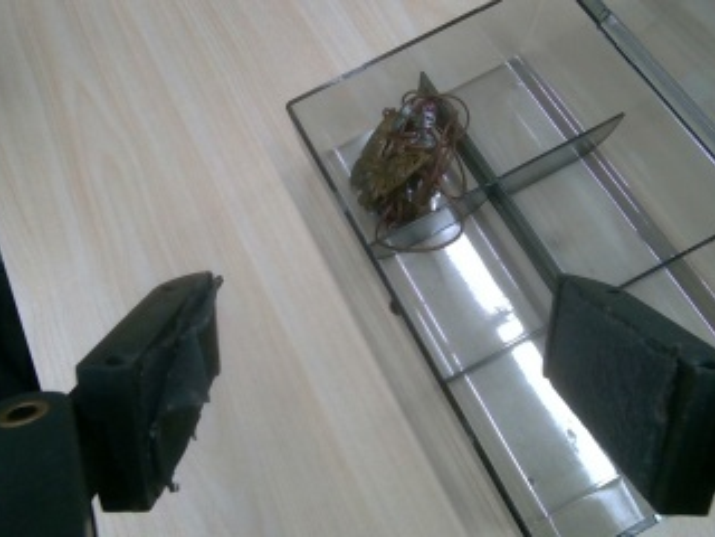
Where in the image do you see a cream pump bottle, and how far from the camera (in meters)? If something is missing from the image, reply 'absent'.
absent

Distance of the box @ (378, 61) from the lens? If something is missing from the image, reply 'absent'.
Around 0.192 meters.

